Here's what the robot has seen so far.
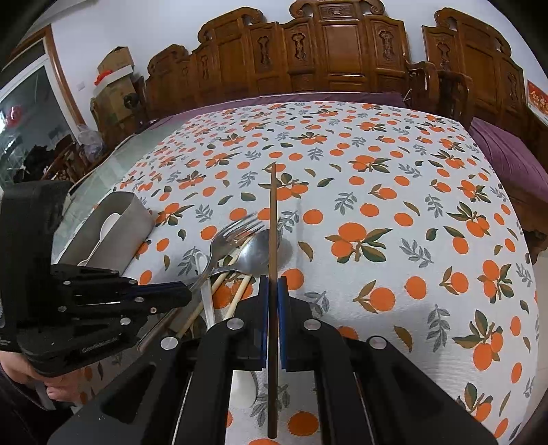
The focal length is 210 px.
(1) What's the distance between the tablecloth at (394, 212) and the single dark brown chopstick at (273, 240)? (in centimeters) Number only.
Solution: 14.4
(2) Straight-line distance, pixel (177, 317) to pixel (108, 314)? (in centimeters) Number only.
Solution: 8.5
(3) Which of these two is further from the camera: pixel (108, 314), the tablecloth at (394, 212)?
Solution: tablecloth at (394, 212)
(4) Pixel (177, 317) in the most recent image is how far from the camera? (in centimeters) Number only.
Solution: 17.4
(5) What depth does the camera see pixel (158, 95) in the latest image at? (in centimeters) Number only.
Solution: 141.5
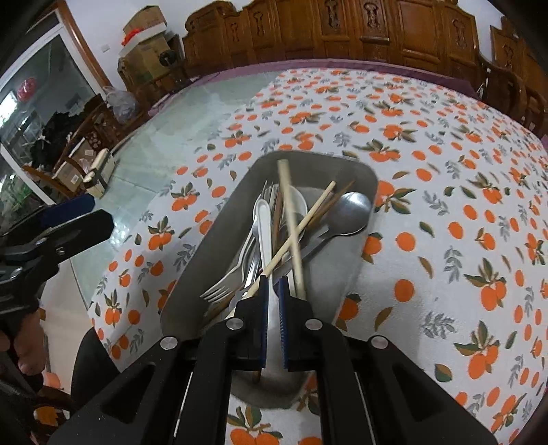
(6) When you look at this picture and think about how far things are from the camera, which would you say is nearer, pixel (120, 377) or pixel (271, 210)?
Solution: pixel (120, 377)
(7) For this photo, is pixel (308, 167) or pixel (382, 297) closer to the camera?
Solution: pixel (382, 297)
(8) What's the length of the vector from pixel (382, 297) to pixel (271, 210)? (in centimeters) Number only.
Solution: 13.1
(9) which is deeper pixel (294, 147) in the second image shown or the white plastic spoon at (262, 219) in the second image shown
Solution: pixel (294, 147) in the second image shown
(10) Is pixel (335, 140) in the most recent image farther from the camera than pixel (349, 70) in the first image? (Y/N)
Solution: N
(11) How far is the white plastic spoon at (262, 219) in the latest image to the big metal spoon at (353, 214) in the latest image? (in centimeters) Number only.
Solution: 8.7
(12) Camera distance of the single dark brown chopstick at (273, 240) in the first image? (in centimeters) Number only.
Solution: 14.1
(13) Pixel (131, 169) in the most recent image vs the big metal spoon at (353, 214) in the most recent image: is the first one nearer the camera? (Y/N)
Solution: N
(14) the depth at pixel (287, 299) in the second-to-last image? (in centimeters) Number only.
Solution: 9.8
